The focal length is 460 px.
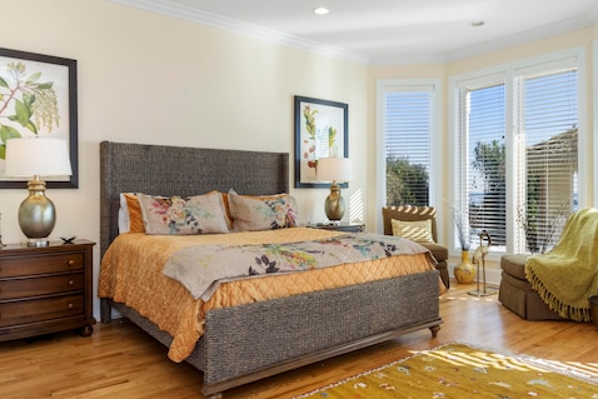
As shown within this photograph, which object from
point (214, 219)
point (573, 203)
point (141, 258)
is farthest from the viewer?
point (573, 203)

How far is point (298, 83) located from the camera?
5.36 meters

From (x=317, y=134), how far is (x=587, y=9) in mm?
3043

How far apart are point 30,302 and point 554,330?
3.99 meters

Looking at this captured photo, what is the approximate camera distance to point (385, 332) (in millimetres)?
3229

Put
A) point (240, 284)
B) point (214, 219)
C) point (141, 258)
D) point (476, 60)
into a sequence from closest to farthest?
point (240, 284) < point (141, 258) < point (214, 219) < point (476, 60)

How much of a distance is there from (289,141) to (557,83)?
3011 millimetres

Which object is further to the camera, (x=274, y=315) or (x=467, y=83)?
(x=467, y=83)

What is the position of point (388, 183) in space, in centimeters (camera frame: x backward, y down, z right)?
(-607, -22, 119)

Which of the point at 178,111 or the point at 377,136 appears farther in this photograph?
the point at 377,136

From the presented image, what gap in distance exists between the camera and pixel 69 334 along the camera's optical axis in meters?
3.64

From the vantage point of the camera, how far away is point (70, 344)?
342cm

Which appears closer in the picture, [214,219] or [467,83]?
[214,219]

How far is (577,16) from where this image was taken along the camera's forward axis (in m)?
4.57

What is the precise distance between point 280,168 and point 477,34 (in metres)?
2.71

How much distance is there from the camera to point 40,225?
3.37 m

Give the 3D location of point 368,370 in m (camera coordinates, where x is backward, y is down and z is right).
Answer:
(-2.91, 1.07, 0.44)

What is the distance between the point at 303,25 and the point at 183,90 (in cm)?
147

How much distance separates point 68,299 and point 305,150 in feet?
9.68

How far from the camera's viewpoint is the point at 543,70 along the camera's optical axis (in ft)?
16.4

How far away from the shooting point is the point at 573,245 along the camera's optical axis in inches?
164

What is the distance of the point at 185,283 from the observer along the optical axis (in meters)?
2.47

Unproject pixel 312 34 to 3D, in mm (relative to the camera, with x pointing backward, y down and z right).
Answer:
(-5117, -1862, 149)
